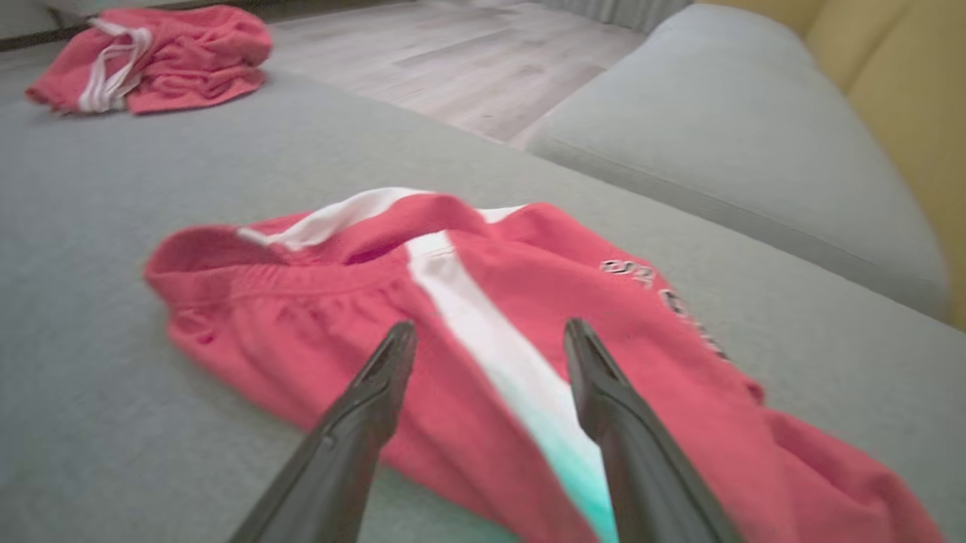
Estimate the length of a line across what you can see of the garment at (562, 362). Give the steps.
Physical span ≈ 13.3 cm
Edges: (485, 517), (620, 250)
Span in the image = √((620 − 485)² + (517 − 250)²) = 299 px
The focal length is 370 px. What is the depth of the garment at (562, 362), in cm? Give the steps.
Depth = focal length × physical span / span in the image = 370 × 13.3 / 299 = 16.5 cm
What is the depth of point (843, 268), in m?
0.406
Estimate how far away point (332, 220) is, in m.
0.198
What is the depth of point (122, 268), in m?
0.196
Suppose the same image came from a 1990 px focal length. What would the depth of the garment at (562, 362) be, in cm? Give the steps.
Depth = focal length × physical span / span in the image = 1990 × 13.3 / 299 = 88.5 cm
